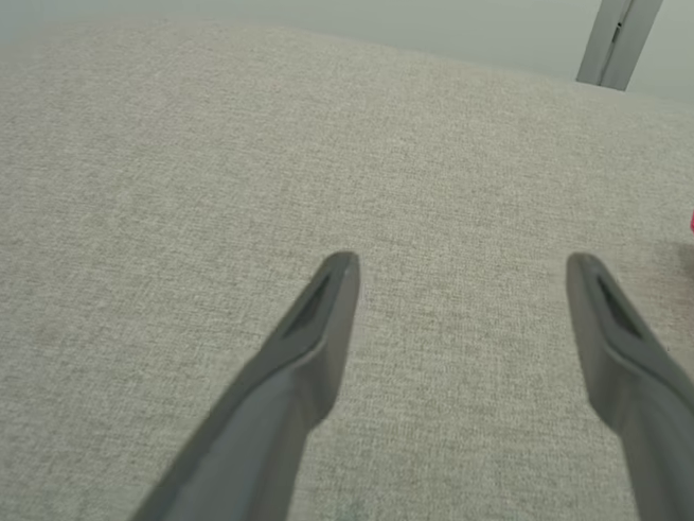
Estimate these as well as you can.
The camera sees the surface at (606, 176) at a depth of 27.4 centimetres.
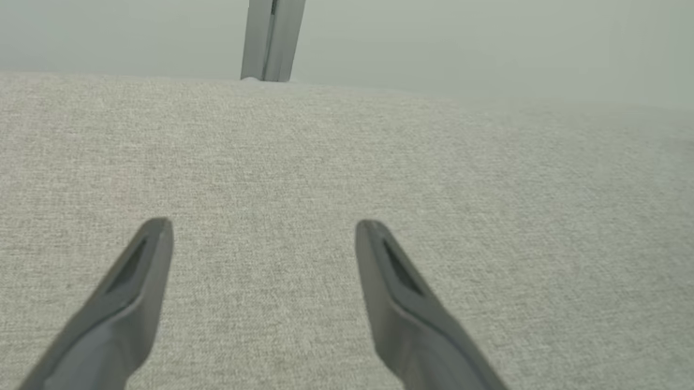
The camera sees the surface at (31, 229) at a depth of 16.8 centimetres.
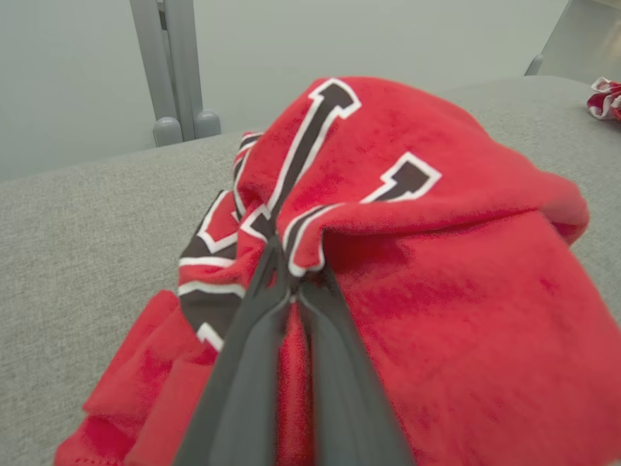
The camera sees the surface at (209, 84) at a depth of 51.0 centimetres.
